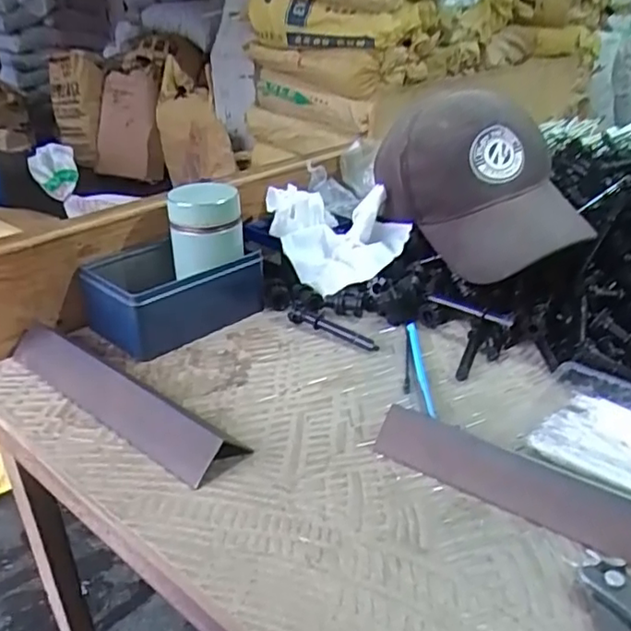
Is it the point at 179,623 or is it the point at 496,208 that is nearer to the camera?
the point at 496,208

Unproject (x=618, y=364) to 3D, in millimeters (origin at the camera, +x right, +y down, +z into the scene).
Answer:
(234, 38, 485)

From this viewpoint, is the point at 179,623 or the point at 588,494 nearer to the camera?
the point at 588,494

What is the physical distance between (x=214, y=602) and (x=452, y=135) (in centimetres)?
46.2

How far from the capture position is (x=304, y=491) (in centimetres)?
39.9

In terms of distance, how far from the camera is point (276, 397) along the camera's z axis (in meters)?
0.49

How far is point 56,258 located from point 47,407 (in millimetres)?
146

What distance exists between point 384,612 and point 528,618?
73 mm

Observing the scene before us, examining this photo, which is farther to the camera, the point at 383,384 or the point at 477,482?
the point at 383,384

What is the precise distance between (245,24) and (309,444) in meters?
2.46

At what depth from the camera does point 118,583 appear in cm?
131.8

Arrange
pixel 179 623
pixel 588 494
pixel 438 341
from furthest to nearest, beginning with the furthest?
pixel 179 623
pixel 438 341
pixel 588 494

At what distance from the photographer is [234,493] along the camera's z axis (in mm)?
396

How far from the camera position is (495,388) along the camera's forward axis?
0.50 metres

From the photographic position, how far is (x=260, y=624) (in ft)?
1.03

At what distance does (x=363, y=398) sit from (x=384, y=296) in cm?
12.9

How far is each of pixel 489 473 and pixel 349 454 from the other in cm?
9.4

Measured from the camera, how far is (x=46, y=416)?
0.47 m

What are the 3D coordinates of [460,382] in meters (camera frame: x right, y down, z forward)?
(0.118, 0.054, 0.508)

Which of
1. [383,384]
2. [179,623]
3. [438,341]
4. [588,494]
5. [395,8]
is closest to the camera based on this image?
[588,494]

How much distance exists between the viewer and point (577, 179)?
675 millimetres

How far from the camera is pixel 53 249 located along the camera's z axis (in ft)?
1.81

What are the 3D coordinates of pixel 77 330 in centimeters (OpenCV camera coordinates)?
(-22.3, 1.4, 58.9)
